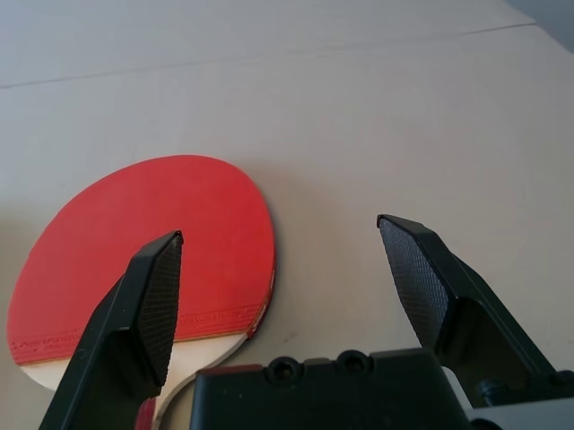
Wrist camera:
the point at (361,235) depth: 22.0 centimetres
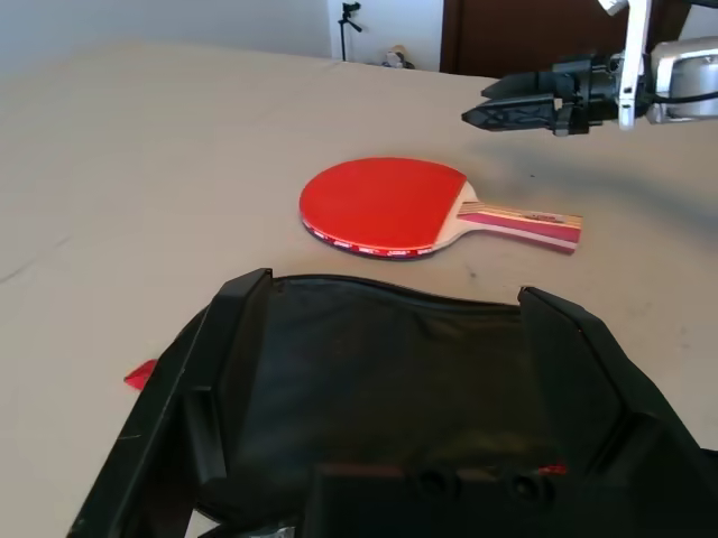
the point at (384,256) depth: 36.7 centimetres
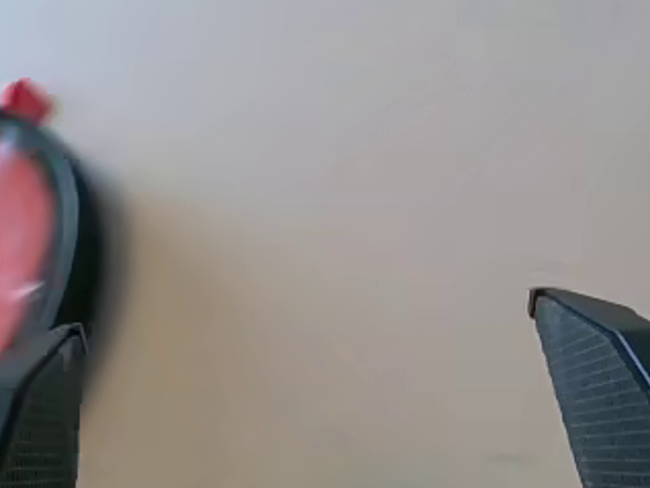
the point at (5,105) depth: 30.8 centimetres
